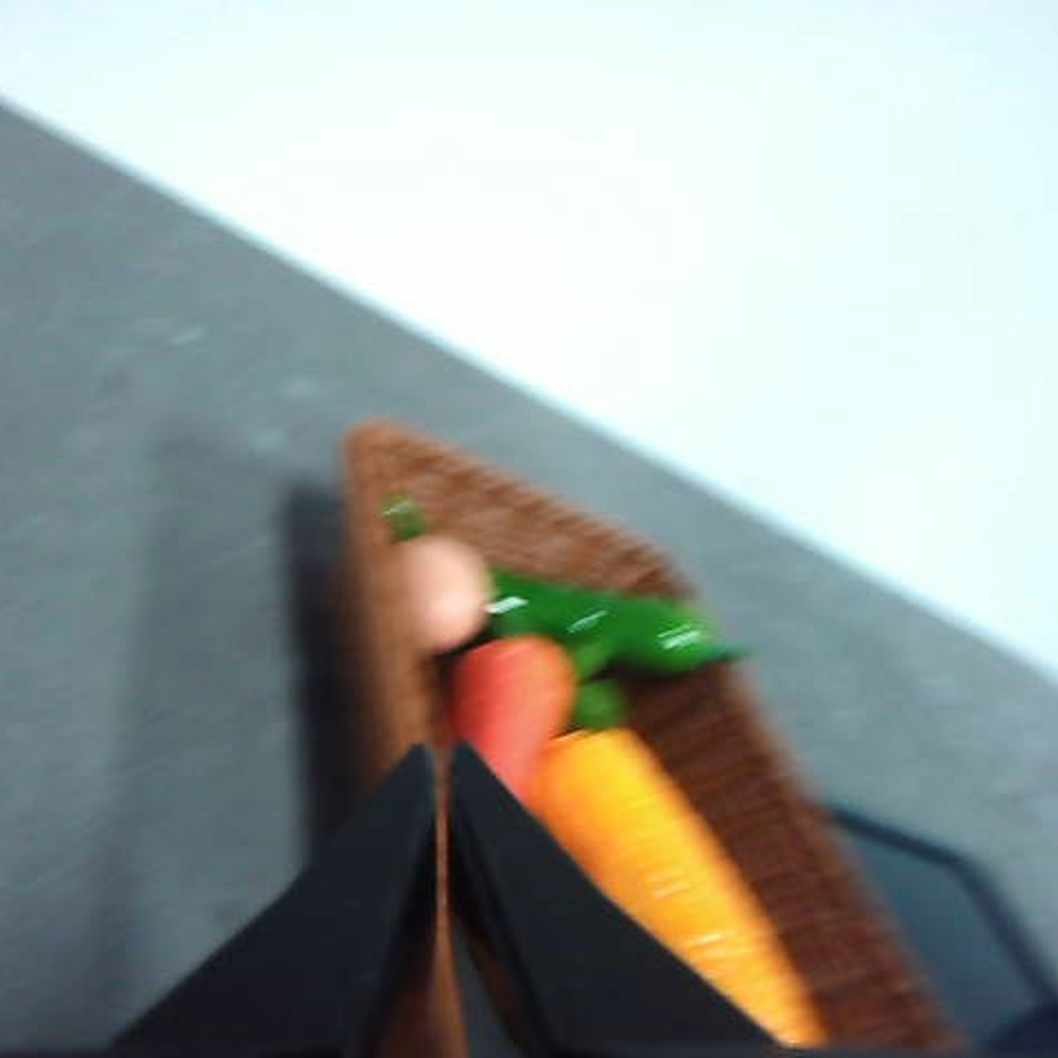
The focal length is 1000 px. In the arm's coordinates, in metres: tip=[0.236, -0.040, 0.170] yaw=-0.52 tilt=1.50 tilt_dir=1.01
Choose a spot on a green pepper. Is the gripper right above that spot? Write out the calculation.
Green pepper: pixel (629, 629)
Spot straight below the gripper: below the image
Offset right in the image ~ 0.142 m
Offset up in the image ~ 0.276 m
Image right, in the arm's axes = (cos(yaw), sin(yaw)) = (cos(-0.52), sin(-0.52)) = (0.868, -0.497)
Image up, in the arm's axes = (-sin(yaw), cos(yaw)) = (0.497, 0.868)
Move = offset right * image right + offset up * image up = 0.142 * (0.868, -0.497) + 0.276 * (0.497, 0.868) = (0.260, 0.169) m
New position = tip + move = (0.236, -0.040) + (0.260, 0.169) = (0.496, 0.129) m
Length of the move = sqrt(0.260**2 + 0.169**2) = 0.310 m
Lined up (within 0.02 m)? 0.310 >= 0.02, so no
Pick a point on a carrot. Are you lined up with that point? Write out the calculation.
Carrot: pixel (510, 704)
Spot straight below the gripper: below the image
Offset right in the image ~ 0.083 m
Offset up in the image ~ 0.193 m
Image right, in the arm's axes = (cos(yaw), sin(yaw)) = (cos(-0.52), sin(-0.52)) = (0.868, -0.497)
Image up, in the arm's axes = (-sin(yaw), cos(yaw)) = (0.497, 0.868)
Move = offset right * image right + offset up * image up = 0.083 * (0.868, -0.497) + 0.193 * (0.497, 0.868) = (0.168, 0.126) m
New position = tip + move = (0.236, -0.040) + (0.168, 0.126) = (0.404, 0.086) m
Length of the move = sqrt(0.168**2 + 0.126**2) = 0.210 m
Lined up (within 0.02 m)? 0.210 >= 0.02, so no
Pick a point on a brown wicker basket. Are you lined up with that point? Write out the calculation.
Brown wicker basket: pixel (702, 726)
Spot straight below the gripper: below the image
Offset right in the image ~ 0.185 m
Offset up in the image ~ 0.253 m
Image right, in the arm's axes = (cos(yaw), sin(yaw)) = (cos(-0.52), sin(-0.52)) = (0.868, -0.497)
Image up, in the arm's axes = (-sin(yaw), cos(yaw)) = (0.497, 0.868)
Move = offset right * image right + offset up * image up = 0.185 * (0.868, -0.497) + 0.253 * (0.497, 0.868) = (0.286, 0.128) m
New position = tip + move = (0.236, -0.040) + (0.286, 0.128) = (0.522, 0.088) m
Length of the move = sqrt(0.286**2 + 0.128**2) = 0.313 m
Lined up (within 0.02 m)? 0.313 >= 0.02, so no
